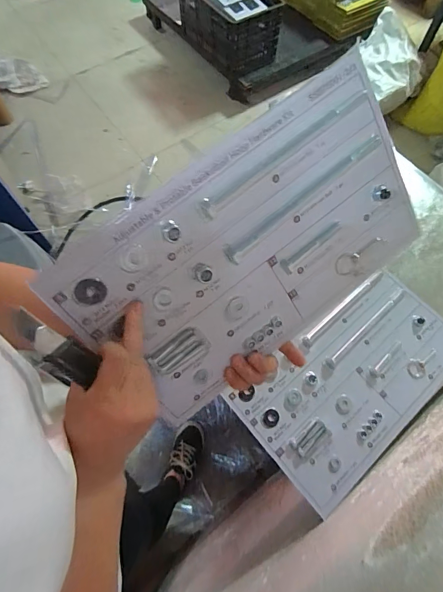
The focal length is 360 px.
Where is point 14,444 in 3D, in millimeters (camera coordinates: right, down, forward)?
(-146, 104, 264)

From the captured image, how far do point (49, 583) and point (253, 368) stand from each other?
274 mm

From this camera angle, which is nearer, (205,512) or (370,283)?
(370,283)

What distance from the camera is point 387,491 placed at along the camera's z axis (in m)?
0.481

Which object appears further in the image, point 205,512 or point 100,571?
point 205,512

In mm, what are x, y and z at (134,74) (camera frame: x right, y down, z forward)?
(-609, -1557, 2488)

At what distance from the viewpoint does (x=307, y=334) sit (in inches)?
26.28

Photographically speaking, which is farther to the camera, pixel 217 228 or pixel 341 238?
pixel 341 238

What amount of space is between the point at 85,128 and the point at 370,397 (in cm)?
223.2

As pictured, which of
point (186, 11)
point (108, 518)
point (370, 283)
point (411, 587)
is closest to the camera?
point (411, 587)

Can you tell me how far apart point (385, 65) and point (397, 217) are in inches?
77.08

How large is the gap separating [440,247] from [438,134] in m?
1.797

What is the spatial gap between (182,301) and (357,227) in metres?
0.233

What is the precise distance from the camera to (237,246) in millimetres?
397

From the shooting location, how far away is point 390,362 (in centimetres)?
65.3

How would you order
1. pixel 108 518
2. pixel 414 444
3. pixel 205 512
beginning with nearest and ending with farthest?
pixel 108 518, pixel 414 444, pixel 205 512

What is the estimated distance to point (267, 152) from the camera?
0.373m

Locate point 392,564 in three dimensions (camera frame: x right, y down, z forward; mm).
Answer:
(159, 249, 347)

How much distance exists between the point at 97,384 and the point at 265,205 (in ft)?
0.804

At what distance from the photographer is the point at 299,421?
0.609 m

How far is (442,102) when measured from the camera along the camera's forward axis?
6.705 ft

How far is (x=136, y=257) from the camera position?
14.23 inches

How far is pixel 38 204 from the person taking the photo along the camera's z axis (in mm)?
1871
